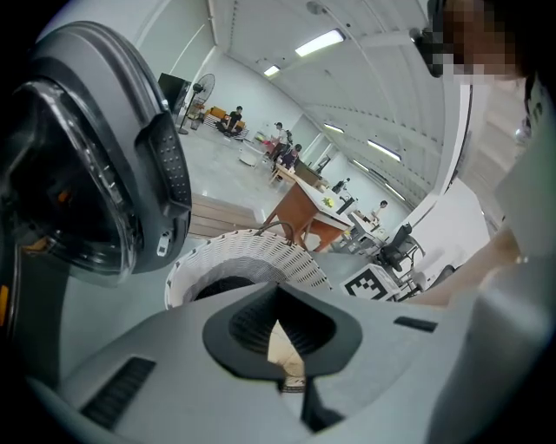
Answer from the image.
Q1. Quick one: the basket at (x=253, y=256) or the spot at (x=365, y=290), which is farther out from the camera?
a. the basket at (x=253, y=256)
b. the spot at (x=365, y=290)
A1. a. the basket at (x=253, y=256)

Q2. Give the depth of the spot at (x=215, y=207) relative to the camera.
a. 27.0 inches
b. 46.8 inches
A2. b. 46.8 inches

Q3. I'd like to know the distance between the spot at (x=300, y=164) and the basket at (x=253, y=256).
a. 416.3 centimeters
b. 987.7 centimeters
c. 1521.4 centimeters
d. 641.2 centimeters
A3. a. 416.3 centimeters

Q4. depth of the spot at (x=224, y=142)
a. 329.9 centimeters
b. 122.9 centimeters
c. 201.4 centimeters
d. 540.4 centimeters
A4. a. 329.9 centimeters

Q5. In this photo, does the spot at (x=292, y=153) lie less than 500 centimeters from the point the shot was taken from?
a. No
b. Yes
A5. b. Yes

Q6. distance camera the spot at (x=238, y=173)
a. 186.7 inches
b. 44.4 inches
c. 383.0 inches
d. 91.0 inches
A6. d. 91.0 inches

